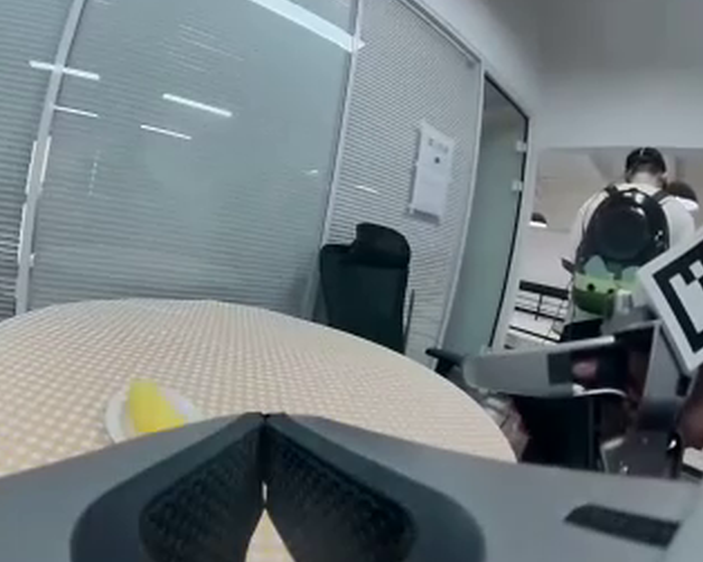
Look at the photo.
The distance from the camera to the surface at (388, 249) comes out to 1.4 metres.
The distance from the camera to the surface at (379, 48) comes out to 1.4 metres.
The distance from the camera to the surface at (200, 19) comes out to 0.9 metres.
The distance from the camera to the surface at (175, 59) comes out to 0.8 metres.
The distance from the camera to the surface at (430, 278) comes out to 2.0 metres.
